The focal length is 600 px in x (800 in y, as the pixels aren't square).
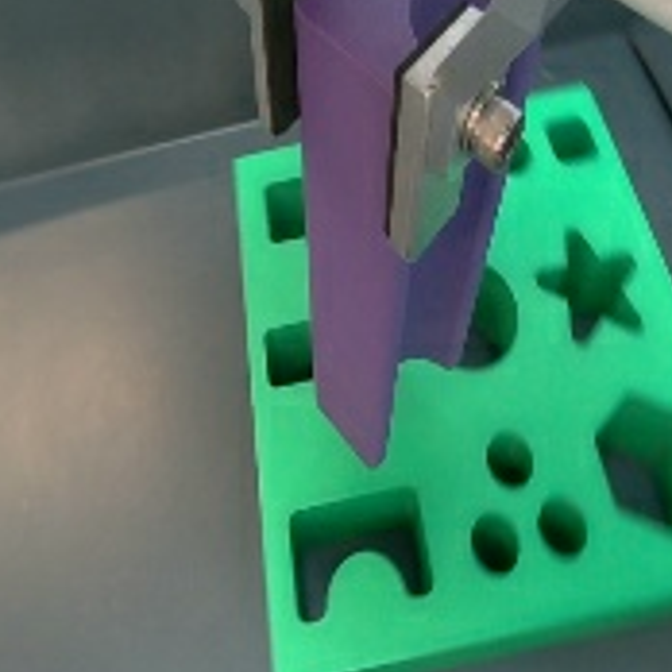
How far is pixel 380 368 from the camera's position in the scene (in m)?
0.20

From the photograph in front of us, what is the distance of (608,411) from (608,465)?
46 mm

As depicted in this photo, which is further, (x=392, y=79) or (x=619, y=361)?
(x=619, y=361)

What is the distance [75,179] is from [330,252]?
0.33 m

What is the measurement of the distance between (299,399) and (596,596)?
0.492 feet

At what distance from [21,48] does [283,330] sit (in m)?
0.24

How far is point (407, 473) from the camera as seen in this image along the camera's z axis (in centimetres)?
29.2

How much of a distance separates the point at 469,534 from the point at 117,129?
1.062 ft

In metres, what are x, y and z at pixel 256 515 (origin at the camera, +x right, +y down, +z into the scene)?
(-0.044, 0.074, 0.338)

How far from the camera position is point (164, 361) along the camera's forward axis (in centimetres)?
37.6

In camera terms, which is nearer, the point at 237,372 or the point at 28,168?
the point at 237,372

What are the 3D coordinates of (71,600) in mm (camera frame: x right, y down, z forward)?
(-142, 106, 325)

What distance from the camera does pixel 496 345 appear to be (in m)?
0.36

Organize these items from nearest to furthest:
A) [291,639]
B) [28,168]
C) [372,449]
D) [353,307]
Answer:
[353,307] < [372,449] < [291,639] < [28,168]

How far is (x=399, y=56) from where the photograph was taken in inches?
4.73

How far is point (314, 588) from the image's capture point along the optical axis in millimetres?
317

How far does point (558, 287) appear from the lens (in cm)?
34.0

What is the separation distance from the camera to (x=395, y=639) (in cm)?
26.5

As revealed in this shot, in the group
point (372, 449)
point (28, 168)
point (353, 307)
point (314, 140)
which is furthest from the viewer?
point (28, 168)

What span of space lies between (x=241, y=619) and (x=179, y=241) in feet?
0.63

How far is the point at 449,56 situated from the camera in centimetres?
10.5

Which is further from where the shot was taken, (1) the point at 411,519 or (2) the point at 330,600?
(1) the point at 411,519

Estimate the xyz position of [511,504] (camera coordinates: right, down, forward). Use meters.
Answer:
(0.081, 0.058, 0.284)
